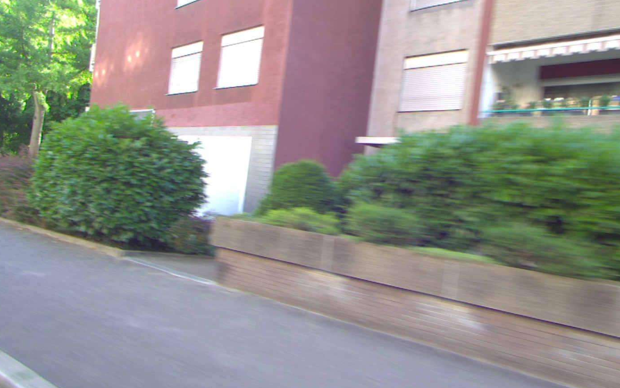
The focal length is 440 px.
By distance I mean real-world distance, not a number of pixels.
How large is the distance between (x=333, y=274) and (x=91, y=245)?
514 cm

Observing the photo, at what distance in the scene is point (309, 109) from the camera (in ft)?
37.8

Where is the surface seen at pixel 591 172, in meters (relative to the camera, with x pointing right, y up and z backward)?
(2.64, 0.19, -3.94)

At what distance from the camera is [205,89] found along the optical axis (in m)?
13.5

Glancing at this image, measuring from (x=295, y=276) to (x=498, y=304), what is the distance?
248 cm

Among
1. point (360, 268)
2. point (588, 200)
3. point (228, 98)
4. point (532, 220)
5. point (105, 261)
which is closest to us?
point (588, 200)

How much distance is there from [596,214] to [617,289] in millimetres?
682

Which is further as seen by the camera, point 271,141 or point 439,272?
point 271,141

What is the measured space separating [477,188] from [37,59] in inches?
970

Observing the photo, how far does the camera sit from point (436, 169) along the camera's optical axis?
4763 mm

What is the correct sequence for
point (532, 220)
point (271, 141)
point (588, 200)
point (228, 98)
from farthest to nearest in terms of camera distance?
1. point (228, 98)
2. point (271, 141)
3. point (532, 220)
4. point (588, 200)

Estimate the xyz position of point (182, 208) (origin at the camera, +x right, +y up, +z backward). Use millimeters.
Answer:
(-2389, -259, -8528)

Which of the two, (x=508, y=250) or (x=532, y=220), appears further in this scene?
(x=532, y=220)

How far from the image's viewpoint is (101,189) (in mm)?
7703

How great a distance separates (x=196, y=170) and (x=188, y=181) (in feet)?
1.09

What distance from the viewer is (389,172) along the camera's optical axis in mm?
5216

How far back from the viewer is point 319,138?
11877mm

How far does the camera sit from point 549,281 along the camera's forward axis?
148 inches

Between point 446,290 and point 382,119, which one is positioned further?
point 382,119

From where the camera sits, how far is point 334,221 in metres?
5.63

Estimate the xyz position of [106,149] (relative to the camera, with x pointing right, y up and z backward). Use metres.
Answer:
(-3.49, 0.72, -7.94)

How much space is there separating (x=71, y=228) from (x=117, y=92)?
434 inches

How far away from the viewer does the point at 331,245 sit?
5168 millimetres
